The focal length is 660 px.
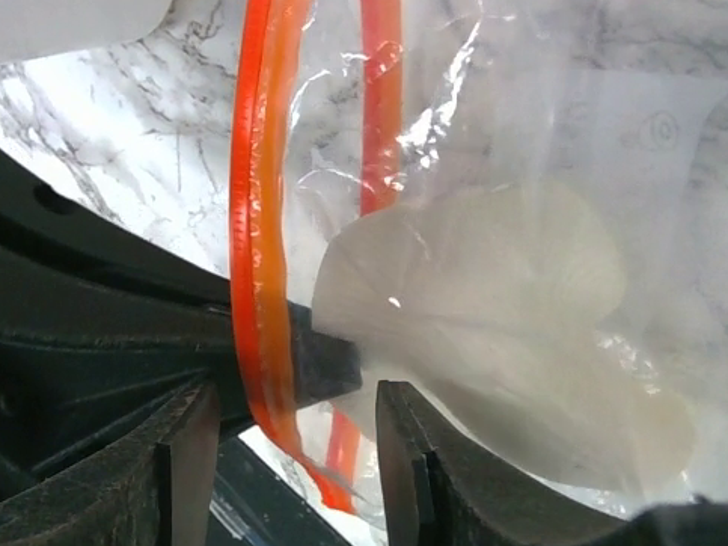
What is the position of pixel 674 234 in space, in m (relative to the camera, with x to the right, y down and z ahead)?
(0.081, -0.010, 0.175)

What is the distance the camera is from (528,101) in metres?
0.192

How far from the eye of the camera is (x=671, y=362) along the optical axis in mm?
184

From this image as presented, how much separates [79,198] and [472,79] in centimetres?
29.7

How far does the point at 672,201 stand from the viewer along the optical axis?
0.173 metres

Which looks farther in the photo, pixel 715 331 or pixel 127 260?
pixel 715 331

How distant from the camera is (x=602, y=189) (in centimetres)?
18.5

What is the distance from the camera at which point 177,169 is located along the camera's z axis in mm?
323

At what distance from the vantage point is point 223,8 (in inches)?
10.52

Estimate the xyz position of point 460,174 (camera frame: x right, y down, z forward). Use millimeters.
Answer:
(31, -31, 213)

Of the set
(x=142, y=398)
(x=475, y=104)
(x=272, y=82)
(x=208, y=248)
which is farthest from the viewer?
(x=208, y=248)

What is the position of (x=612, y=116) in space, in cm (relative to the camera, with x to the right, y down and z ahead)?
(6.5, -4.1, 17.8)

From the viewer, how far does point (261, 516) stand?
14.42 inches

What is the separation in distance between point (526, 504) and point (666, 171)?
4.86 inches

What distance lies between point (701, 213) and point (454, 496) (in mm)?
122

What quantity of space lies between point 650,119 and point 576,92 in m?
0.021

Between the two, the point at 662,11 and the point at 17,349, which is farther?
the point at 662,11

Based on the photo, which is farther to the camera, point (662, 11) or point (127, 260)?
point (662, 11)

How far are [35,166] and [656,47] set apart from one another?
40.6 cm

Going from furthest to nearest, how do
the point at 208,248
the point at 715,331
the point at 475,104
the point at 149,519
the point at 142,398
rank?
the point at 208,248, the point at 475,104, the point at 715,331, the point at 142,398, the point at 149,519

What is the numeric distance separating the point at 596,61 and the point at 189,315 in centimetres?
12.3

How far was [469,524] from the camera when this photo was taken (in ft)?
0.225

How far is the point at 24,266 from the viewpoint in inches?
4.84
